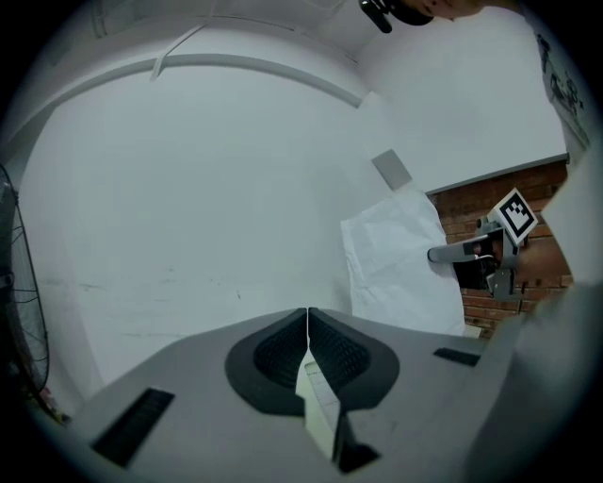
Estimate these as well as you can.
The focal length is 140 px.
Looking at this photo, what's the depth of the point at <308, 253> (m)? about 0.502 m
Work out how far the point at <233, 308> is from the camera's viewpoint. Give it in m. about 0.379 m
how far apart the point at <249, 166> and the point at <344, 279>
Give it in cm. about 55.9 cm
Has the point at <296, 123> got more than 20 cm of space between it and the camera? yes
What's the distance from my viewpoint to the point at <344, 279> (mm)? about 556 mm
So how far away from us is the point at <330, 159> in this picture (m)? about 0.599 m
